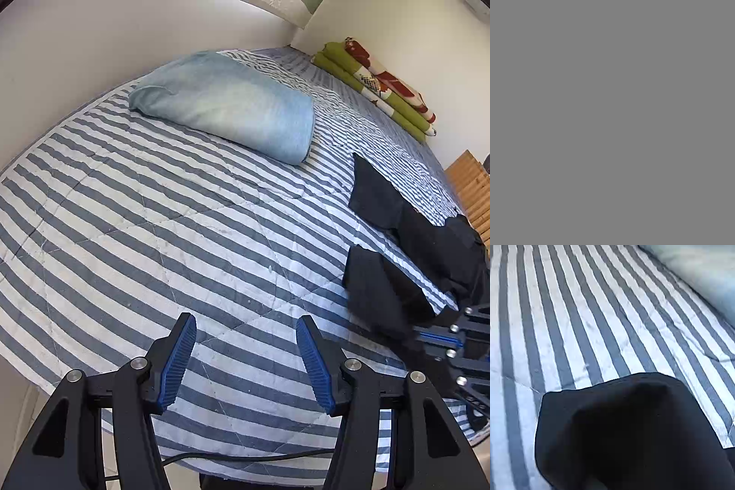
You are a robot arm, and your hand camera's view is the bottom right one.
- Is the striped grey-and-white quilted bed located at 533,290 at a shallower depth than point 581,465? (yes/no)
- no
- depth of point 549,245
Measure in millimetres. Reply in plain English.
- The depth of point 549,245 is 376 millimetres.
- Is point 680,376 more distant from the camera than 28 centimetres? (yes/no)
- no
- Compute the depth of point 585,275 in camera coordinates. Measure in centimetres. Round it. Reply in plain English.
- Along the camera's viewing axis, point 585,275 is 31 centimetres out.
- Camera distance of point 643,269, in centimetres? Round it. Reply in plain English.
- Relative to the camera, point 643,269 sits at a depth of 34 centimetres.
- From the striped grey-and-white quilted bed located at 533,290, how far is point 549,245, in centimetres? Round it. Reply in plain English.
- Straight-line distance, the striped grey-and-white quilted bed located at 533,290 to point 549,245: 13 centimetres.
